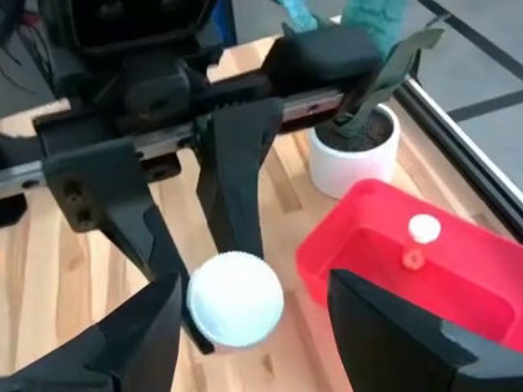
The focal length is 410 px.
1. Which way would you flick the bottle @ <422, 225>, right or left from the camera's view, to shrink its gap to the white cap @ <234, 298>?
Left.
2. From the camera's view, the space between the bottle @ <422, 225> and the white cap @ <234, 298> lies on which side of the bottle @ <422, 225>, right or left?
Left.
